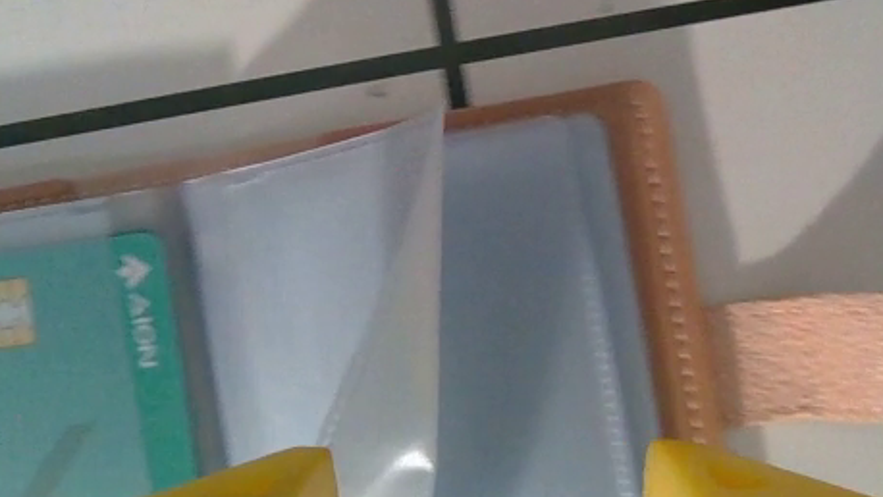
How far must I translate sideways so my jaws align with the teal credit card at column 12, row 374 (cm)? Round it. Left by 8cm
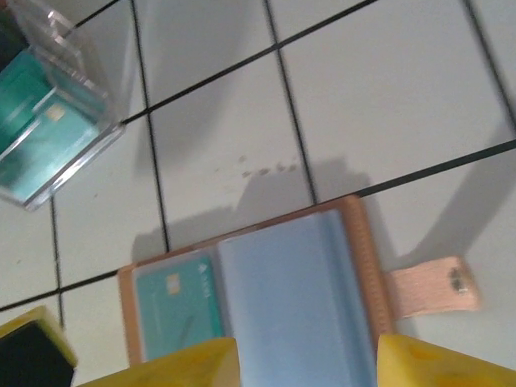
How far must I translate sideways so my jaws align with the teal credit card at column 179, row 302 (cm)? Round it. Left by 7cm
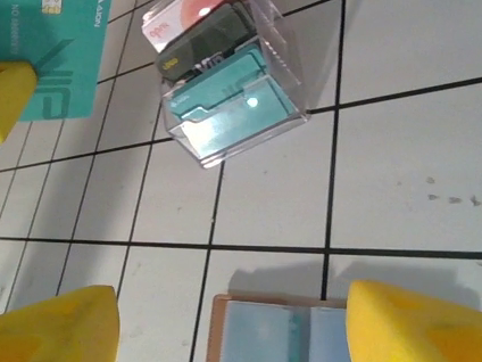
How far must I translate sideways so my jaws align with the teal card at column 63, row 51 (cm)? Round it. Left by 8cm
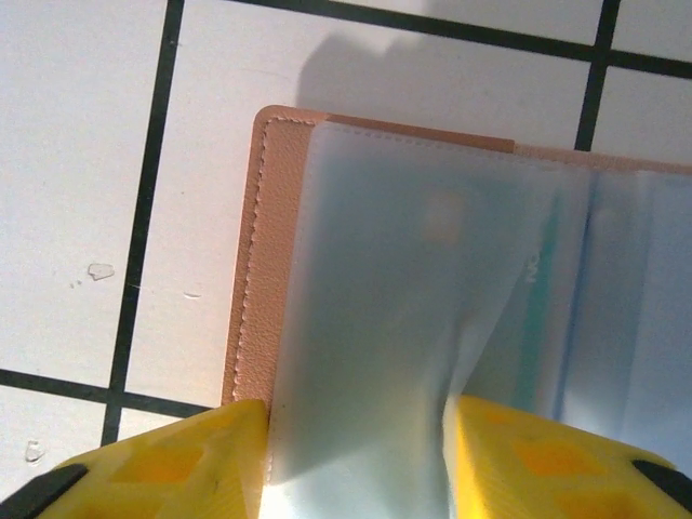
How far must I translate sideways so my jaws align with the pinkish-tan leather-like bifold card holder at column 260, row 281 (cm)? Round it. Left by 2cm
